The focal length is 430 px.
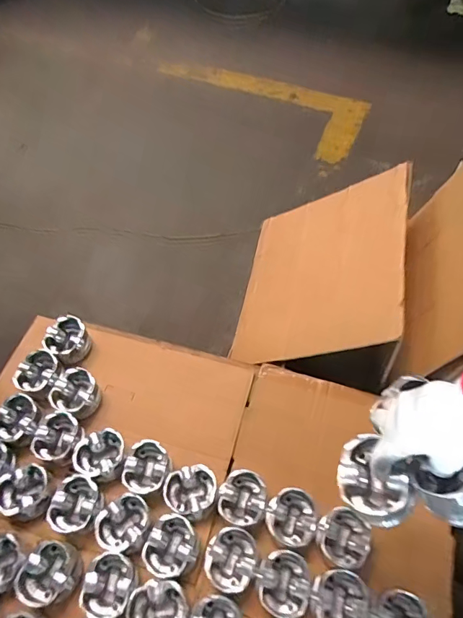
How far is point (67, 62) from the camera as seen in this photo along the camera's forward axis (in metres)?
1.737

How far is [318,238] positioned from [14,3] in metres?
1.595

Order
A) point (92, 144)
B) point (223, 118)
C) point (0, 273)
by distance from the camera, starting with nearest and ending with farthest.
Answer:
point (0, 273)
point (223, 118)
point (92, 144)

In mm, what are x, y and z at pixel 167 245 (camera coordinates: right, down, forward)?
(-174, -174, 1172)

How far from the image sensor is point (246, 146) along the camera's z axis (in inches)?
73.33

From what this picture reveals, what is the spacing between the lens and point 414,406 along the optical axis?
18.08 inches

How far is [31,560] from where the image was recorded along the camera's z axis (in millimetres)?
655

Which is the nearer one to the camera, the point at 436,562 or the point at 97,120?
the point at 436,562

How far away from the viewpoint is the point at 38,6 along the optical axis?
1701 millimetres

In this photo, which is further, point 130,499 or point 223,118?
point 223,118

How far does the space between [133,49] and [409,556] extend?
1963mm

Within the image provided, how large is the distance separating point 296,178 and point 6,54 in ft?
4.083

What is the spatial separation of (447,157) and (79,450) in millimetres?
1521

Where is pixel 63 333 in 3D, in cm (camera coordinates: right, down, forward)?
(-34.1, 5.1, 87.4)

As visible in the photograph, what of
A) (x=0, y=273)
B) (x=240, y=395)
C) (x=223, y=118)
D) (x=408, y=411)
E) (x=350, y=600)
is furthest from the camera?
(x=223, y=118)

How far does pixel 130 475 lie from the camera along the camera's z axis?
2.391 ft

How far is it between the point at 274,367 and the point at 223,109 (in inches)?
49.89

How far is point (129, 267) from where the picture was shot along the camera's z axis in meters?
1.133

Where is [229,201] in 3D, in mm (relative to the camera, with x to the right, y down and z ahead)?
(-9, -534, 2142)

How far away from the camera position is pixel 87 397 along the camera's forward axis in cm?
81.0

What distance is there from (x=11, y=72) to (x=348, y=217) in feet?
4.898

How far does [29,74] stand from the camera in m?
1.705

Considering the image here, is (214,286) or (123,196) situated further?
(123,196)
